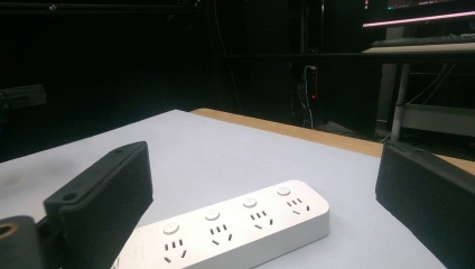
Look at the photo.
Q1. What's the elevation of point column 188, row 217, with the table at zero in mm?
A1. 31 mm

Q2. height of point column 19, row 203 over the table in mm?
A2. 0 mm

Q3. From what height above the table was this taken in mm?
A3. 199 mm

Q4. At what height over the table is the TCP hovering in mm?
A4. 152 mm

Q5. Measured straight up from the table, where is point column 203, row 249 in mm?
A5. 31 mm

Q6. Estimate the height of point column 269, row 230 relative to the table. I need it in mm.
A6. 31 mm

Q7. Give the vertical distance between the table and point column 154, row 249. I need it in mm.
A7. 30 mm

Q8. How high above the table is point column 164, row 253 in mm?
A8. 30 mm

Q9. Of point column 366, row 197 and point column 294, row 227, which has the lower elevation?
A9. point column 366, row 197

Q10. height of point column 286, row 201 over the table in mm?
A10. 32 mm

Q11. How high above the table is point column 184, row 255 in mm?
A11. 29 mm

